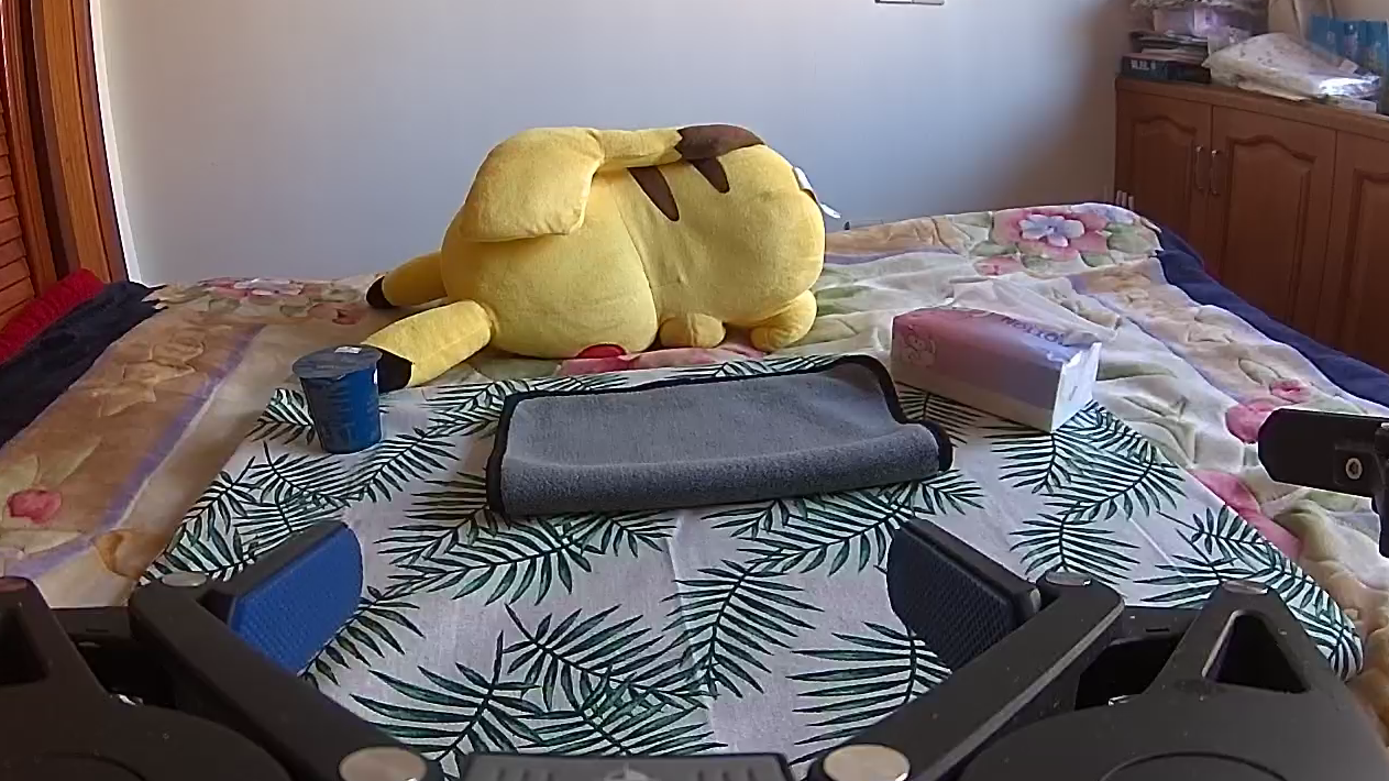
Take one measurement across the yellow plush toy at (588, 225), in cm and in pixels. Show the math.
Physical size ≈ 21.3 cm
Endpoints: (579, 129), (601, 344)
Size in pixels = √((601 - 579)² + (344 - 129)²) = 216 px
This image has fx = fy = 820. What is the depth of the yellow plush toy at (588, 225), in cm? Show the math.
Distance from the camera = focal length · physical size / size in pixels = 820 · 21.3 / 216 = 80.9 cm
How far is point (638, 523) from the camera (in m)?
0.48
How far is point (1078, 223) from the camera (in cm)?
106.0
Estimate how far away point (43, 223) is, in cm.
78.8
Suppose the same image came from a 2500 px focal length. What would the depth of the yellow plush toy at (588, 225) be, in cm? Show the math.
Distance from the camera = focal length · physical size / size in pixels = 2500 · 21.3 / 216 = 246.5 cm
